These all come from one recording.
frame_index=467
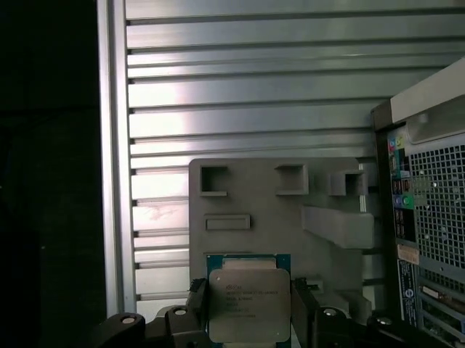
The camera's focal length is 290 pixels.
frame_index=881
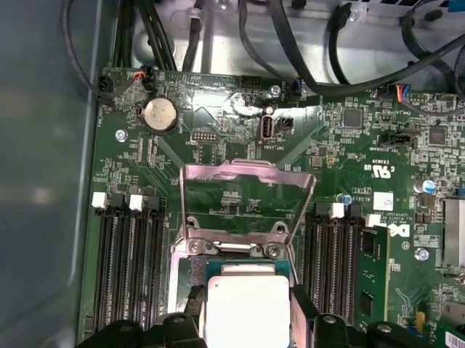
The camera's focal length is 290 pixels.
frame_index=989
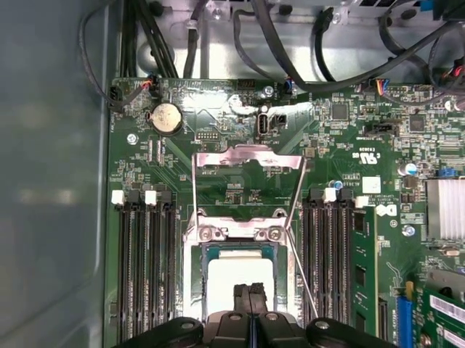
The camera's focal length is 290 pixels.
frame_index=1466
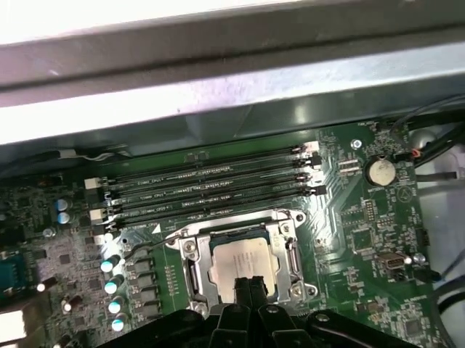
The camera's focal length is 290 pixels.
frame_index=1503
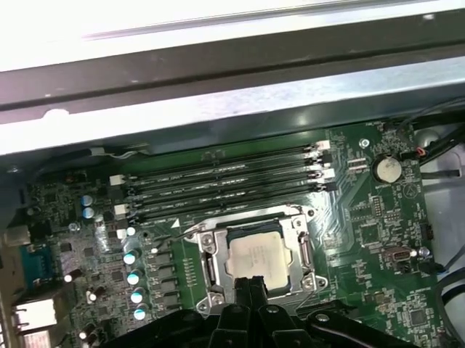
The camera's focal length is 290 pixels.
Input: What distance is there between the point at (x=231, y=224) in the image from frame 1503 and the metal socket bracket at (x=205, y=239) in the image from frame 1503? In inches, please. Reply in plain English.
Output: A straight line from the point at (x=231, y=224) in the image from frame 1503 to the metal socket bracket at (x=205, y=239) in the image from frame 1503 would be 0.9 inches long.
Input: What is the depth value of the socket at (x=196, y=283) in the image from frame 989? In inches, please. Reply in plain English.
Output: From the lens, the socket at (x=196, y=283) in the image from frame 989 is about 7.7 inches away.
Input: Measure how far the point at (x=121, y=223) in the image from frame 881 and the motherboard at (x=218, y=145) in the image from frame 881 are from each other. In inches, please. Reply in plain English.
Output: The distance separating the point at (x=121, y=223) in the image from frame 881 and the motherboard at (x=218, y=145) in the image from frame 881 is roughly 3.0 inches.
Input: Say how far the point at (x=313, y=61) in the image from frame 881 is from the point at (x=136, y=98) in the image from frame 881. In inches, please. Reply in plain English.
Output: The point at (x=136, y=98) in the image from frame 881 lies at a distance from the point at (x=313, y=61) in the image from frame 881 of about 4.9 inches.
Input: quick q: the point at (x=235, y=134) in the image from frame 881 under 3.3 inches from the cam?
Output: No
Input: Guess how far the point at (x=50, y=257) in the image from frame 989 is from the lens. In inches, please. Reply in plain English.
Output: The point at (x=50, y=257) in the image from frame 989 is at a depth of 5.3 inches.
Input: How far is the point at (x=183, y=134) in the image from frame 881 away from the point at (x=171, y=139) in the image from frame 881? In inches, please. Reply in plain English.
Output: A straight line from the point at (x=183, y=134) in the image from frame 881 to the point at (x=171, y=139) in the image from frame 881 would be 0.3 inches long.
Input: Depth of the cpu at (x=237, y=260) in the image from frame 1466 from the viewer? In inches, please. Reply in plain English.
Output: The estimated depth of the cpu at (x=237, y=260) in the image from frame 1466 from the camera is 8.0 inches.
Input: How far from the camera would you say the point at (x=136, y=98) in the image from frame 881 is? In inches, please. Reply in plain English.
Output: From where the picture was taken, the point at (x=136, y=98) in the image from frame 881 is about 7.2 inches away.
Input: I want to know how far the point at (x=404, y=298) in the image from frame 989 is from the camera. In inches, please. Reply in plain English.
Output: The range from the camera to the point at (x=404, y=298) in the image from frame 989 is 7.8 inches.
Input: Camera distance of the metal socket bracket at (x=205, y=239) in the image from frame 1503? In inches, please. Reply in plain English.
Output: The range from the camera to the metal socket bracket at (x=205, y=239) in the image from frame 1503 is 8.5 inches.
